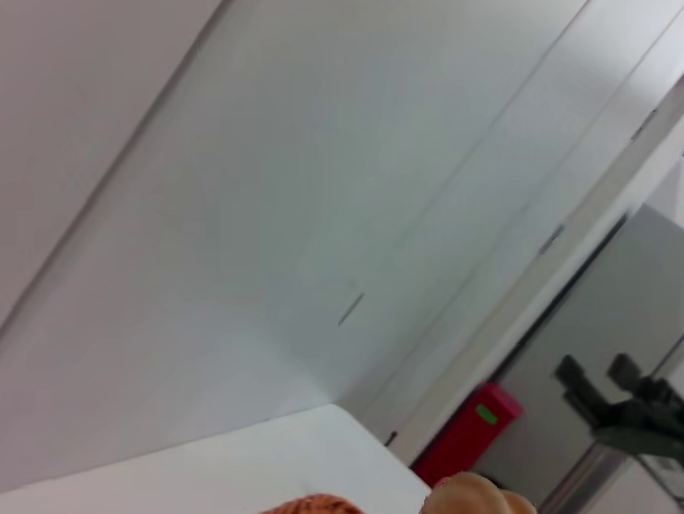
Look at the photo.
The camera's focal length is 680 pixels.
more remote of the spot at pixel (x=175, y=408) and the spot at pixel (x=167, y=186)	spot at pixel (x=175, y=408)
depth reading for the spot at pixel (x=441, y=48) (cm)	46.9
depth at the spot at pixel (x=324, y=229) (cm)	49.0
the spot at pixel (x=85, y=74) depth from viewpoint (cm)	25.5
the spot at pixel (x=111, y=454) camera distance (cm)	43.7
